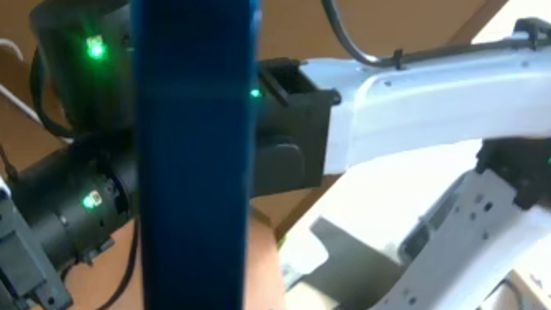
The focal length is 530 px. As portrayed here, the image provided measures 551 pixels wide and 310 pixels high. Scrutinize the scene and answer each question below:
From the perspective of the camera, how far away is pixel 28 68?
0.873 m

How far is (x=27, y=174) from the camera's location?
0.259 m

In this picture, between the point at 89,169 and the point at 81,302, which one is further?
the point at 81,302

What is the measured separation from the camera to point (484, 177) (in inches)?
17.80

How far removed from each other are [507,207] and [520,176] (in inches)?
1.02

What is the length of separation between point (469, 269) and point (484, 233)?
1.28 inches

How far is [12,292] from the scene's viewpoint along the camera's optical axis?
0.703 feet

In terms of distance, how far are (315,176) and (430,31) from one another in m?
0.629

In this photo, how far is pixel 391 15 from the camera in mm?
860

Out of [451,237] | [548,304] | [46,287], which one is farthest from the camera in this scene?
[548,304]

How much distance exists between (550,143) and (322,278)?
7.723ft

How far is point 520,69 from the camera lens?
34.5 centimetres

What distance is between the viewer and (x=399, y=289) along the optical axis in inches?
19.99

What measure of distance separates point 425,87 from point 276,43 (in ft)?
1.914

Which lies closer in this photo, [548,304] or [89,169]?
[89,169]

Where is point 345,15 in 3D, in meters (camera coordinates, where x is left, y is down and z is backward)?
(-0.104, -0.217, -0.861)

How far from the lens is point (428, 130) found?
339 millimetres

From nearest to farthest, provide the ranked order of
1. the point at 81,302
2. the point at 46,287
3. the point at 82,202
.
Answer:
the point at 46,287, the point at 82,202, the point at 81,302

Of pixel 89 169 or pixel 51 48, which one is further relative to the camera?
pixel 89 169

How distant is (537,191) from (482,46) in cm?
11.8

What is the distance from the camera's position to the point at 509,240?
43.3 cm

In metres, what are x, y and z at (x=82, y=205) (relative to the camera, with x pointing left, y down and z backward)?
(0.098, 0.026, -0.259)

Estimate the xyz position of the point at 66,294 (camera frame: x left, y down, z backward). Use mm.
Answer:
(97, 64, -233)
